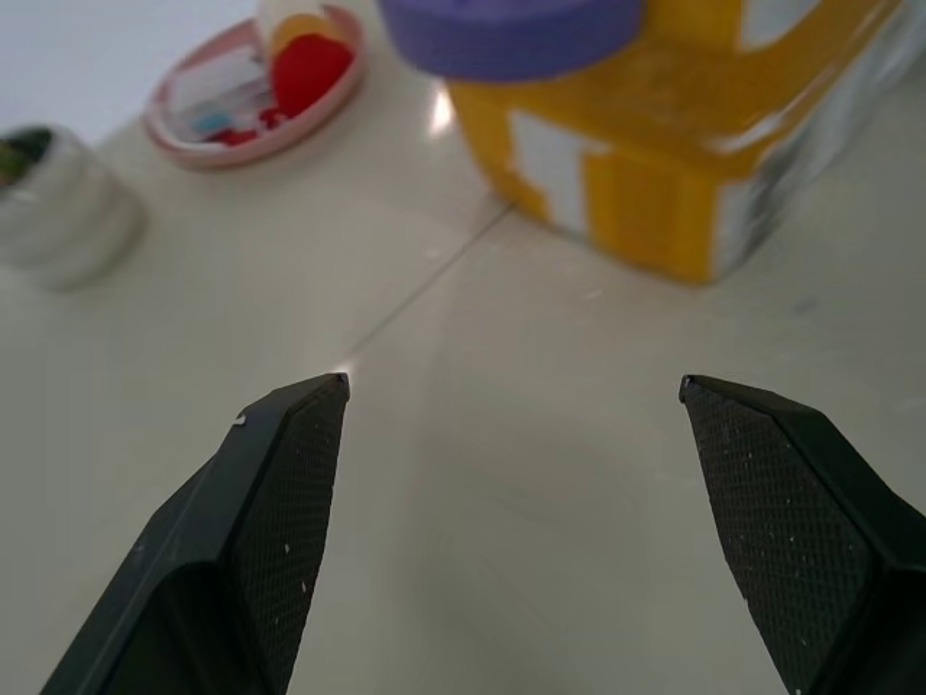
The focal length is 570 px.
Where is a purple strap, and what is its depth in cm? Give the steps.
Pixel: (465, 39)
Edge pixels: (394, 40), (630, 40)
Span in the image = 630 - 394 = 236 px
True span ≈ 7.6 cm
Distance from the camera = focal length * true span / span in the image = 570 * 7.6 / 236 = 18.4 cm
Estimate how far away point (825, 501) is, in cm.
6.4
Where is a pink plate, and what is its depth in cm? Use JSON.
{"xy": [200, 155], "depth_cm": 44.9}
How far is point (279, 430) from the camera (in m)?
0.073
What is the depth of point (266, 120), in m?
0.444
